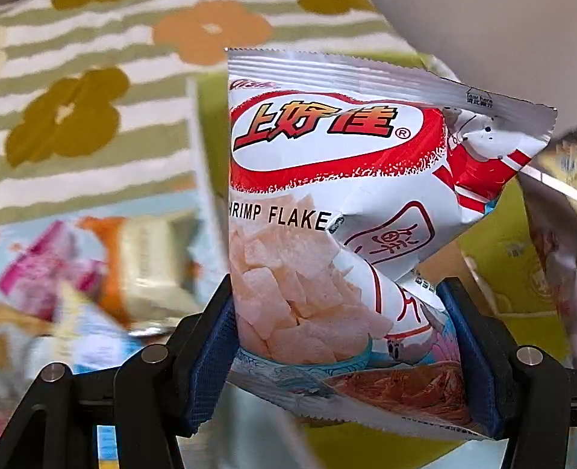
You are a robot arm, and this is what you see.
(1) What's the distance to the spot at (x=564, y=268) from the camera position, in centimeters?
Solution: 12.5 cm
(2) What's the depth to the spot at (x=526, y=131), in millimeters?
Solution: 83 mm
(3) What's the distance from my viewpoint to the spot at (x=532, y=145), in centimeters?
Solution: 8.3 cm
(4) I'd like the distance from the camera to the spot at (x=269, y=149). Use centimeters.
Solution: 9.3 cm
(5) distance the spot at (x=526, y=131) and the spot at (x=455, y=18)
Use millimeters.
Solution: 1027 mm
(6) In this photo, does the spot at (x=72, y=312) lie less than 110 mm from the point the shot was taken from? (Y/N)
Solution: N
